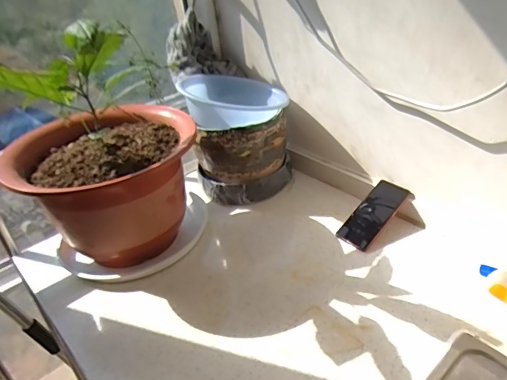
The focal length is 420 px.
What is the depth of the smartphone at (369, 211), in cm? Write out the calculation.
Edge pixels: (398, 185), (349, 244)
Real size parallel to the image plane ≈ 15.2 cm
Size in pixels = √((398 - 349)² + (244 - 185)²) = 77 px
Depth = focal length · real size / size in pixels = 420 · 15.2 / 77 = 82.9 cm
